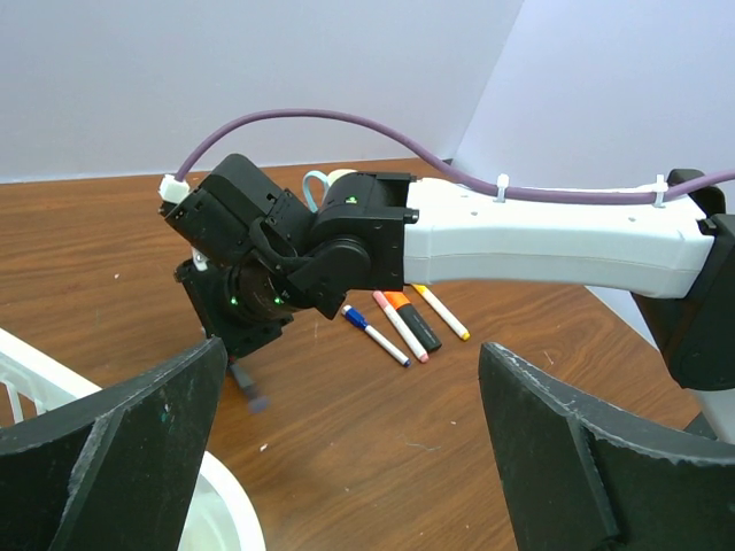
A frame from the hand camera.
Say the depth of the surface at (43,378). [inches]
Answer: The camera sees the surface at (43,378) at a depth of 9.9 inches.
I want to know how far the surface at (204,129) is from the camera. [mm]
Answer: The camera is separated from the surface at (204,129) by 685 millimetres.
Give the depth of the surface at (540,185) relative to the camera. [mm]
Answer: The surface at (540,185) lies at roughly 920 millimetres from the camera.
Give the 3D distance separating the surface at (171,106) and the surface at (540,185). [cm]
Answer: The straight-line distance between the surface at (171,106) and the surface at (540,185) is 69.5 centimetres.
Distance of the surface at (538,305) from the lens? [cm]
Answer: Seen from the camera, the surface at (538,305) lies at a depth of 72.8 centimetres.
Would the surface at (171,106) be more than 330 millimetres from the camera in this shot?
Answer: Yes.
